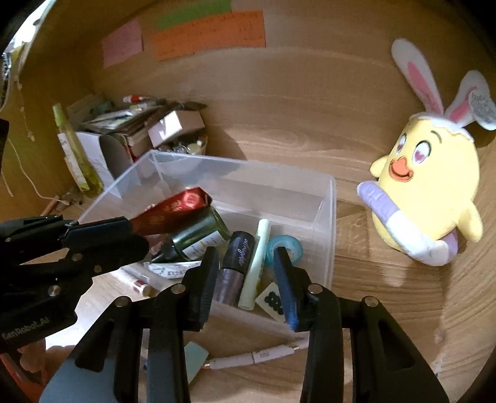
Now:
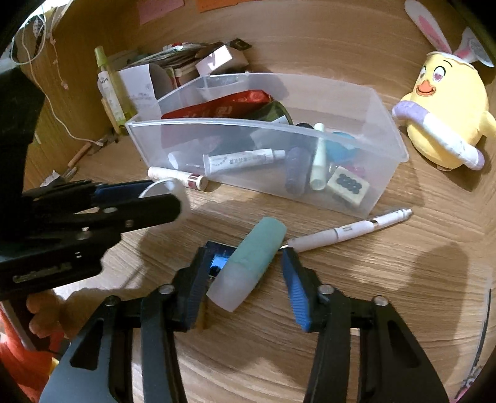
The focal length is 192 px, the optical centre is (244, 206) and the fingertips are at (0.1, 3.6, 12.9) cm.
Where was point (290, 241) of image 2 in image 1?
[211, 361]
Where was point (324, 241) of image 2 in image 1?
[240, 364]
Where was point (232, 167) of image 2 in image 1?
[171, 278]
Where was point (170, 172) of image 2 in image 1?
[119, 273]
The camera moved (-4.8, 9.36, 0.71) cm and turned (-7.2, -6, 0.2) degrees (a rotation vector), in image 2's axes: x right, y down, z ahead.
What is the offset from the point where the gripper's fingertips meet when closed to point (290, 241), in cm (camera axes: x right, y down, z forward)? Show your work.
In image 1: (211, 361)
Lens distortion: too large to triangulate
Estimated depth ≈ 13.5 cm
Right of the camera ≈ 3.3 cm
Down from the camera ≈ 2.6 cm
Offset = (right, down, depth) - fingertips = (3.3, 2.6, 13.5) - (0.1, 3.6, 12.9) = (3.2, -1.0, 0.6) cm
Would the fingertips close on that exact spot? maybe
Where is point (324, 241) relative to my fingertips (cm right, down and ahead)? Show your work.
In image 1: (240, 364)
Lens distortion: too large to triangulate
Estimated depth ≈ 13.2 cm
Right of the camera ≈ 5.9 cm
Down from the camera ≈ 2.7 cm
Offset = (right, down, depth) - fingertips = (5.9, 2.7, 13.2) - (0.1, 3.6, 12.9) = (5.8, -0.9, 0.3) cm
Would the fingertips close on that exact spot? no
